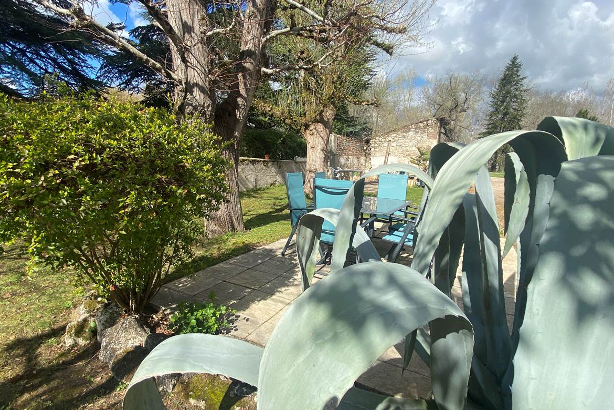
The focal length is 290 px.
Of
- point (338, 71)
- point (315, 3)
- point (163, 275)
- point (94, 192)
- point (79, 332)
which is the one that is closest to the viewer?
point (94, 192)

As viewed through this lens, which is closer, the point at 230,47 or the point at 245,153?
the point at 230,47

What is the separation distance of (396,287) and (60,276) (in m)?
4.59

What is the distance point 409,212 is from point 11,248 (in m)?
6.33

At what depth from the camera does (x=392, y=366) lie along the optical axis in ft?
7.06

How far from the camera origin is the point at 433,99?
31.6 meters

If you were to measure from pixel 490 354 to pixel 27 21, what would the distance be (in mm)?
15567

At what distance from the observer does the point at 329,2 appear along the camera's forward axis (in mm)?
4181

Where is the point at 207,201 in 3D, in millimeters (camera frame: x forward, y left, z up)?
(2595, 884, 30)

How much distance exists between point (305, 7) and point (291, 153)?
1148cm

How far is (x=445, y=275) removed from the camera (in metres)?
1.21

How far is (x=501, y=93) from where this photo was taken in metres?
33.4

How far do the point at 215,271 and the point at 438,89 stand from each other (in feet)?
111

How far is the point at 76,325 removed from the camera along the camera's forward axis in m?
2.44

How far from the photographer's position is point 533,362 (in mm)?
581

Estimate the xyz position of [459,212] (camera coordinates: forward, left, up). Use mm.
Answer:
(1230, -645, -30)

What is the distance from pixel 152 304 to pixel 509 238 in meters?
3.02

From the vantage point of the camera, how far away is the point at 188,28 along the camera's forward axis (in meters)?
4.28

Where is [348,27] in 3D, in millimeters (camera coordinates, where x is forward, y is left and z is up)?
(4440, -622, 2691)

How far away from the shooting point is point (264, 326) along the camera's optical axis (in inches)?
103

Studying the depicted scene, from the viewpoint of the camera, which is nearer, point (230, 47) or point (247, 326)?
point (247, 326)

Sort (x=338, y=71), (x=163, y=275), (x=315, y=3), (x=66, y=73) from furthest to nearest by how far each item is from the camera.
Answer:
(x=66, y=73) → (x=338, y=71) → (x=315, y=3) → (x=163, y=275)

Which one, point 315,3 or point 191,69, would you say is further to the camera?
point 315,3
